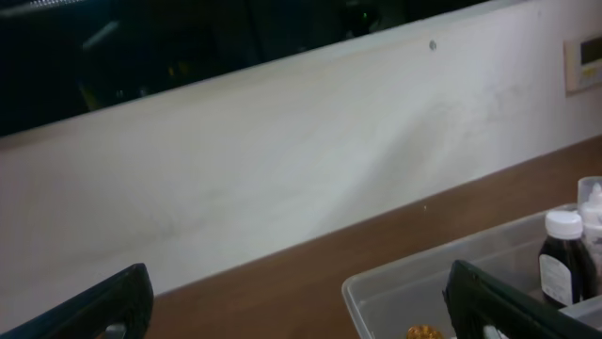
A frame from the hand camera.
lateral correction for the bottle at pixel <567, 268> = right
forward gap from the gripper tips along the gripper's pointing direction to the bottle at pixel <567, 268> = 0.182 m
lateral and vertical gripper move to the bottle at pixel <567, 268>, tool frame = 0.293 m to the right, then 0.172 m down
